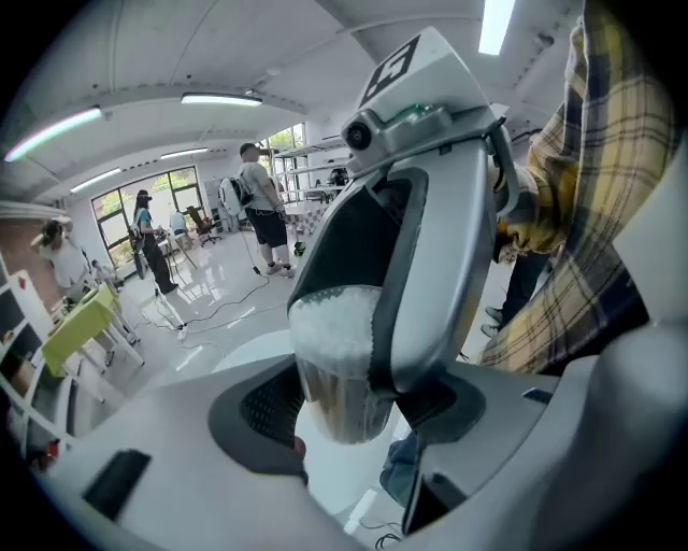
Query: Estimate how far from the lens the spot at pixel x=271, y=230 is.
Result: roughly 180.0 centimetres
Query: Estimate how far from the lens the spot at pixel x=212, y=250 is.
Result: roughly 336.7 centimetres
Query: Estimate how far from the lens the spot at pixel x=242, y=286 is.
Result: roughly 192.8 centimetres
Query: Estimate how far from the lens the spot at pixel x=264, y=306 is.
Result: roughly 159.3 centimetres
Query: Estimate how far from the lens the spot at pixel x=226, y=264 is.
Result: roughly 258.5 centimetres
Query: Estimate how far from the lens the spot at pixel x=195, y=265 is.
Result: roughly 253.8 centimetres
